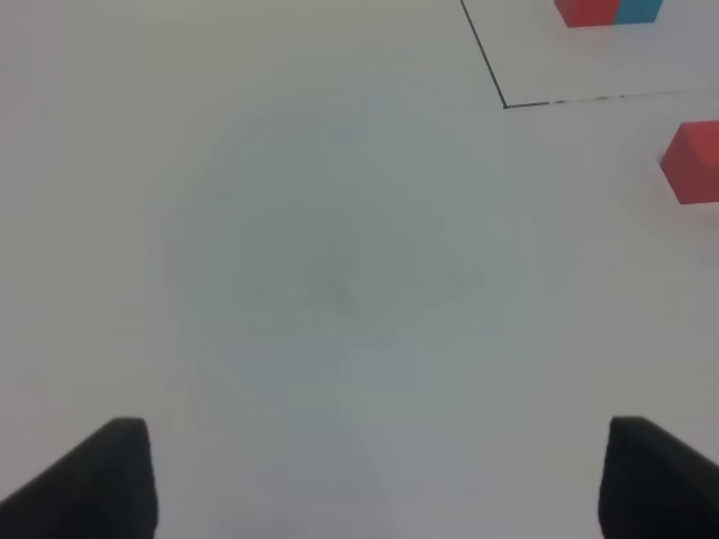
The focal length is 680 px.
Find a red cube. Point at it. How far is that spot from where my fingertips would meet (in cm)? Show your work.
Where the fingertips would meet: pixel (384, 439), depth ≈ 12.4 cm
Red cube: pixel (690, 163), depth ≈ 45.8 cm
Forward = object depth - fingertip depth = 45.8 - 12.4 = 33.4 cm
Right of the fingertips ≈ 21.3 cm
Down from the fingertips ≈ -10.4 cm
Straight-line distance = sqrt(forward^2 + right^2 + down^2) = sqrt(33.4^2 + 21.3^2 + (-10.4)^2) = 41.0 cm
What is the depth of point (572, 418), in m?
0.365
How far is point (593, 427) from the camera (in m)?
0.114
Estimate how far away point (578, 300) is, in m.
0.415
